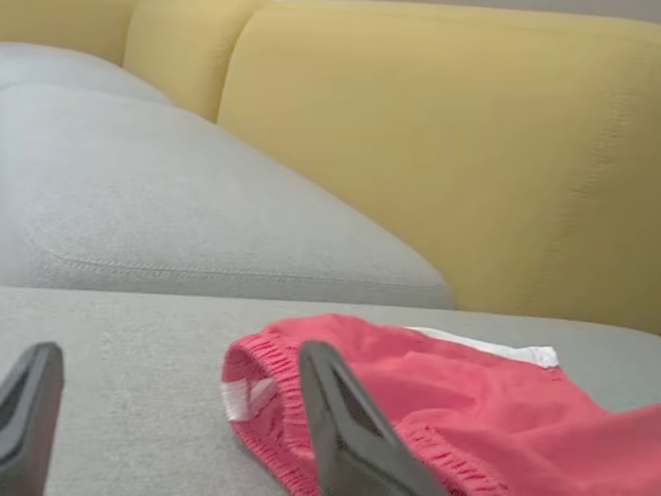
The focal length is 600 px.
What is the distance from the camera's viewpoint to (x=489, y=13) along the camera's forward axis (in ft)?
3.282

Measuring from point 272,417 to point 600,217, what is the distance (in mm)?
638

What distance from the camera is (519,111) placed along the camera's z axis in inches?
33.36

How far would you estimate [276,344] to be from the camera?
0.855 ft

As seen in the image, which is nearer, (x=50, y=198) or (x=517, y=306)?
(x=50, y=198)

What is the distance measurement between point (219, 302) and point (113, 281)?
0.175m

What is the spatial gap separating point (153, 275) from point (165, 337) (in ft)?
0.784

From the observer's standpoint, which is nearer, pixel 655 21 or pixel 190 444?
pixel 190 444

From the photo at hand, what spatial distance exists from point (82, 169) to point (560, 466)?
0.645 metres

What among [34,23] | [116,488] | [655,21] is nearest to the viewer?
[116,488]

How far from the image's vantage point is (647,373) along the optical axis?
21.78 inches

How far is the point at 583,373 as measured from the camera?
0.499 m

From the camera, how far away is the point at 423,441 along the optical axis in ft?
0.708

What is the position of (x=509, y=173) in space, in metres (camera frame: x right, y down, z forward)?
(0.218, -0.091, 0.840)

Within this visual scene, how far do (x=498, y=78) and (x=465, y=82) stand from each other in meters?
0.056

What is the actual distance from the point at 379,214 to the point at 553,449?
756 mm

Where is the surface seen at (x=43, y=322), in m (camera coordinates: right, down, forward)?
(-0.172, 0.044, 0.330)

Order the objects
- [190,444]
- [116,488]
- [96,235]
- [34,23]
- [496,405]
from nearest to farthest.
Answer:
[116,488] → [190,444] → [496,405] → [96,235] → [34,23]

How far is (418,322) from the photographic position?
0.527 m

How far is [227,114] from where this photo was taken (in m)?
1.621

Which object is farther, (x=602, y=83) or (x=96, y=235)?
(x=602, y=83)

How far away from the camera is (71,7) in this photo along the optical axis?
8.187 ft

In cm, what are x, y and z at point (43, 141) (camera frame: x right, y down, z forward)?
(-43.3, -16.9, 85.7)
